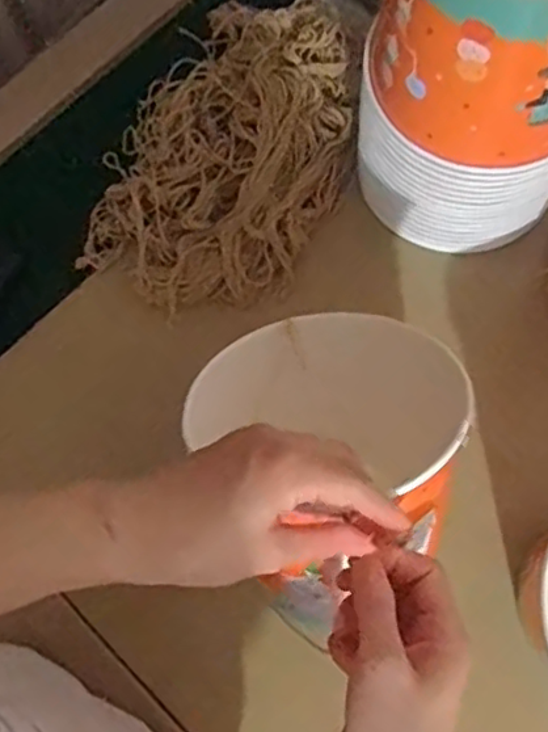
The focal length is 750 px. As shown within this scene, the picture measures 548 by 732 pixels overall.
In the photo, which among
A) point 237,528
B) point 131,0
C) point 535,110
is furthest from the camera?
point 131,0

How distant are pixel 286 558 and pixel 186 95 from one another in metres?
0.42

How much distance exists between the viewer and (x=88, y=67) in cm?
68.1

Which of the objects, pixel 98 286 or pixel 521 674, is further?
pixel 98 286

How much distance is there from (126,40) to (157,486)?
0.50 metres

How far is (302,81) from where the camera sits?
614 mm

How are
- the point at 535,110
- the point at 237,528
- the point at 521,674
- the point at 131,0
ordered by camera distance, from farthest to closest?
the point at 131,0 → the point at 521,674 → the point at 535,110 → the point at 237,528

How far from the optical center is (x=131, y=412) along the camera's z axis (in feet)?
1.99

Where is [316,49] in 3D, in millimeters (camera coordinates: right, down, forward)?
(36, -262, 625)

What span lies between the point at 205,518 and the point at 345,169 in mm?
375

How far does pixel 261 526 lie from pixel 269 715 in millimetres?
303

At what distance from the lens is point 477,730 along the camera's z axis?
0.51 meters

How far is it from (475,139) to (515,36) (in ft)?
0.28

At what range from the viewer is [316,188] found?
0.60 meters

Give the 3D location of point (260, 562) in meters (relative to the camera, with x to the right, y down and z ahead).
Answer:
(-0.006, 0.087, 0.332)

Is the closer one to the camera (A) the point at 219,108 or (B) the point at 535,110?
(B) the point at 535,110

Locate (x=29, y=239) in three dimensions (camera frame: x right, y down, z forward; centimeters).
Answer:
(-20.3, -10.5, 64.1)

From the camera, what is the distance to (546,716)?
0.51 metres

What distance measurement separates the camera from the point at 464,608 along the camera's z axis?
0.53 metres

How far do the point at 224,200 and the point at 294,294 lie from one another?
0.09m

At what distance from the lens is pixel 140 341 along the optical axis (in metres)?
0.61

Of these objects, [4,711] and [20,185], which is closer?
[4,711]

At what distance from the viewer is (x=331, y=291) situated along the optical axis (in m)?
0.61
